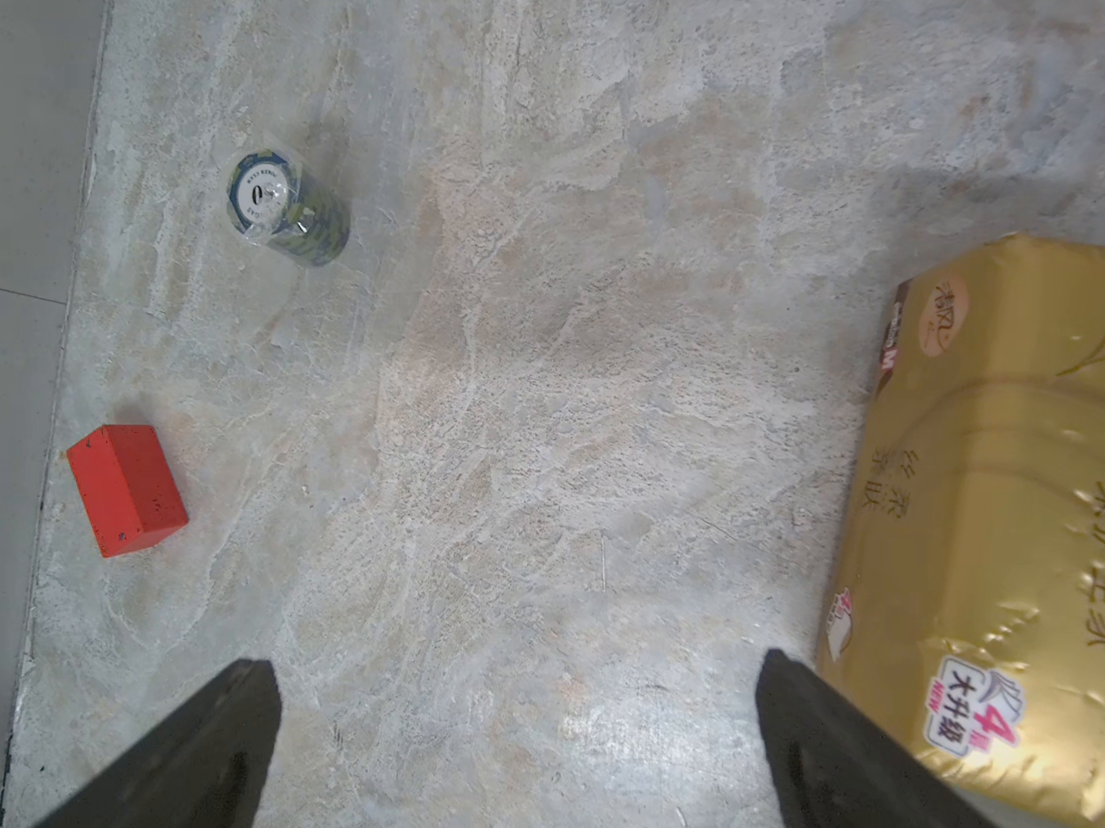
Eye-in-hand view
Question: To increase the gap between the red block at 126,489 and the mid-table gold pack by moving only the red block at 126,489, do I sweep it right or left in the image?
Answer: left

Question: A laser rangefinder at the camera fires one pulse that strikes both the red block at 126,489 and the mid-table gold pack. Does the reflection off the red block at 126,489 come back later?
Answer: yes

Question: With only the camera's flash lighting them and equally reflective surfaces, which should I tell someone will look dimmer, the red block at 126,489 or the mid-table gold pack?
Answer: the red block

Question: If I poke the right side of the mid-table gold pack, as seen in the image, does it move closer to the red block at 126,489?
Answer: yes

